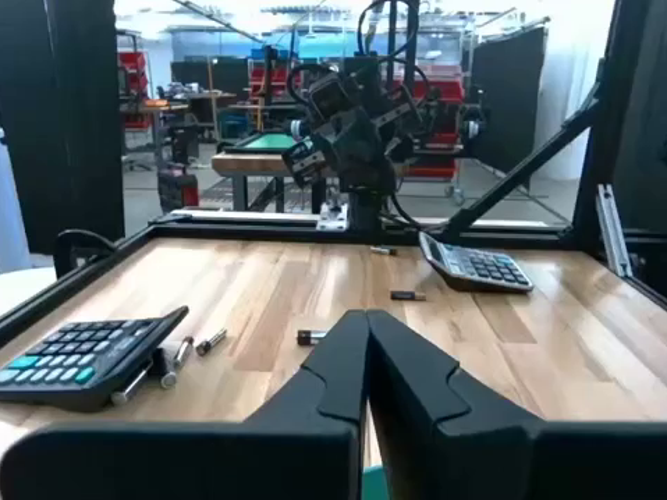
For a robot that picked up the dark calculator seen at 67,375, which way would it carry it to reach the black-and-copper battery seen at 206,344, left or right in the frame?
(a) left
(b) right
(b)
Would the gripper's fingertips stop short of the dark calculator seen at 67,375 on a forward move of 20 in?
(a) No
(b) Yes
(a)
